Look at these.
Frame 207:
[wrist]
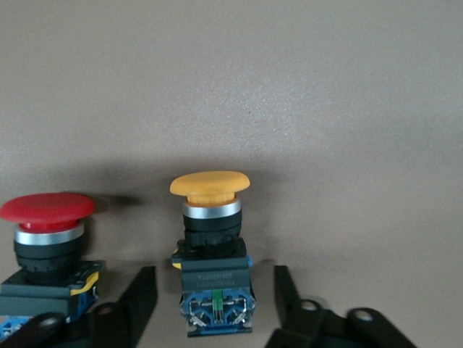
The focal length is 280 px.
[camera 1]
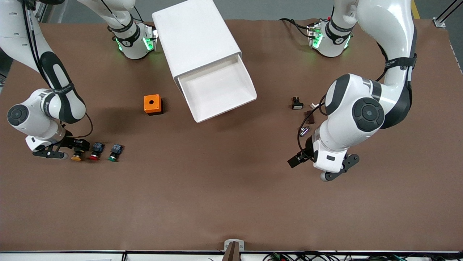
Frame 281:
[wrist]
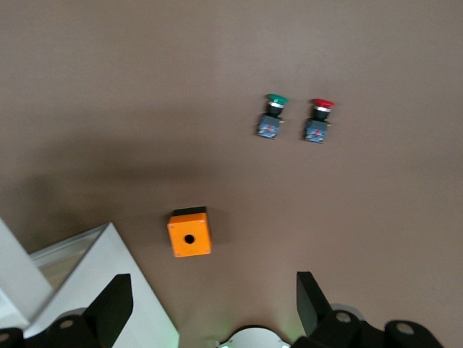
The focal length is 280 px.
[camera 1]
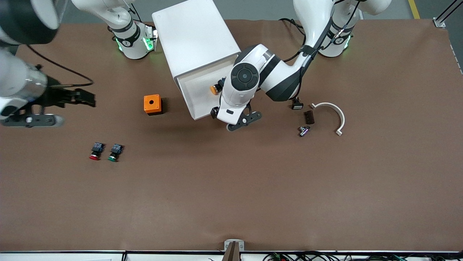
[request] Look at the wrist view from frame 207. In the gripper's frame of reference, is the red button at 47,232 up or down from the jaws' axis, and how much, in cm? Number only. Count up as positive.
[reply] 3.5
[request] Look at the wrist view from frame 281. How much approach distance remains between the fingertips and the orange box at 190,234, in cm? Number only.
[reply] 38.3
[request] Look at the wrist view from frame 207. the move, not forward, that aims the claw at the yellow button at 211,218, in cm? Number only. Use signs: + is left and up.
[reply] [0.0, 4.0]
